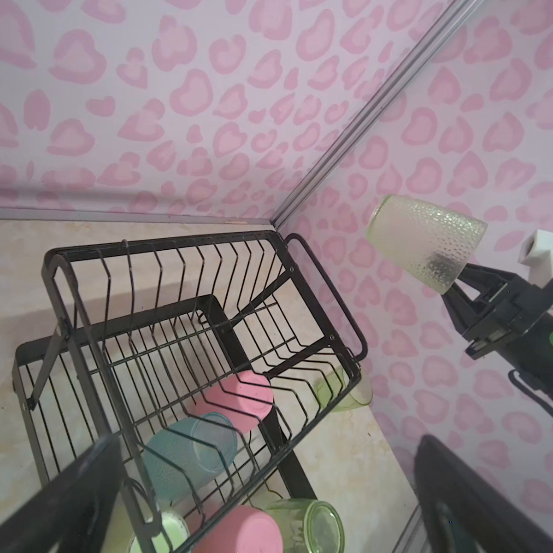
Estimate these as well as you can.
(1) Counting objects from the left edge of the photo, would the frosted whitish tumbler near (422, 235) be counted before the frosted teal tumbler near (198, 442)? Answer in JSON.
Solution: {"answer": "no"}
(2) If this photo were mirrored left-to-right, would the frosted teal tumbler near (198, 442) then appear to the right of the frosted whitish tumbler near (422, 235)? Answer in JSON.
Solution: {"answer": "yes"}
